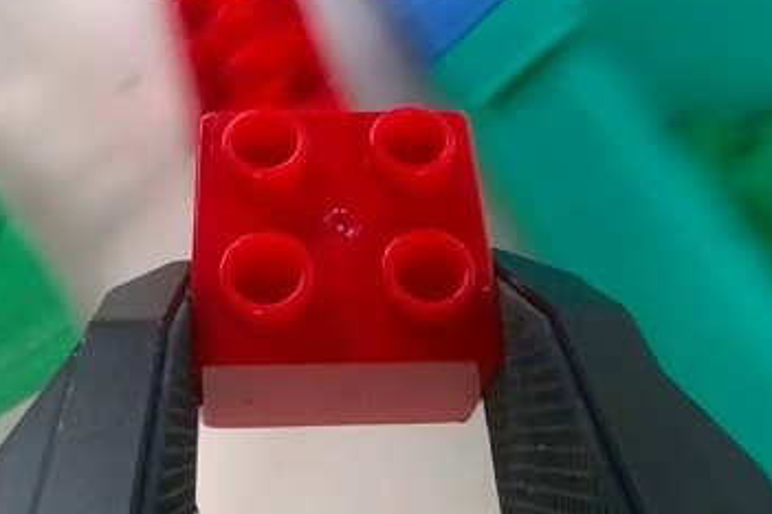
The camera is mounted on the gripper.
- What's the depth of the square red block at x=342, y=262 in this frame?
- 0.092 meters
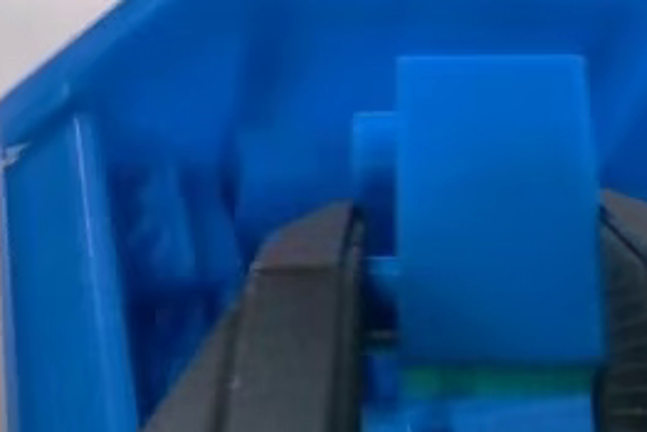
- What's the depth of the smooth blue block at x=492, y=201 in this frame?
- 0.088 meters
